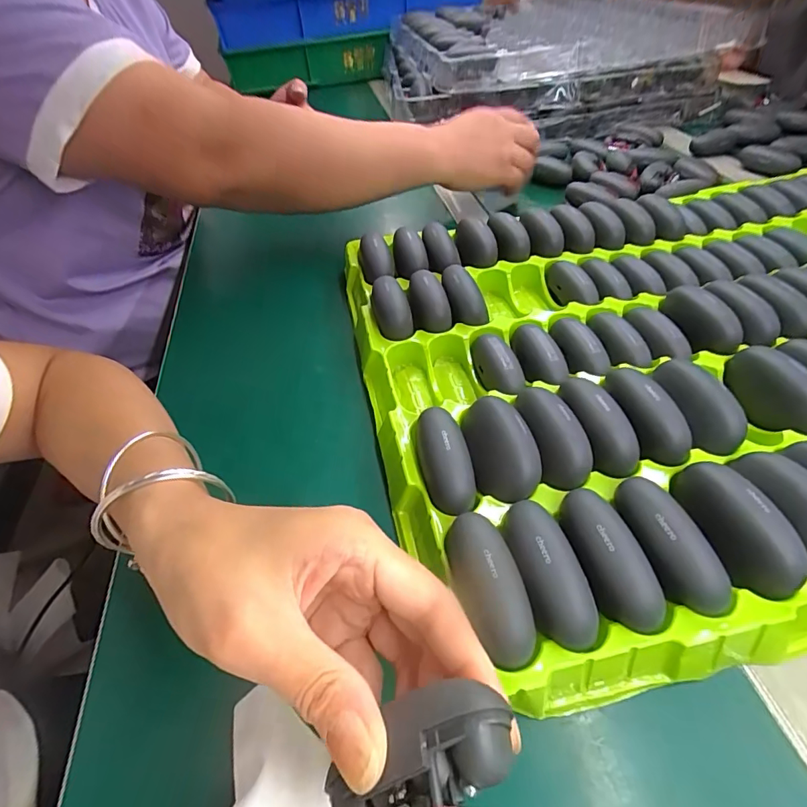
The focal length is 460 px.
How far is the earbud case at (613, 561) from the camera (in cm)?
20.8
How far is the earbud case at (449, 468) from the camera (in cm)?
25.5
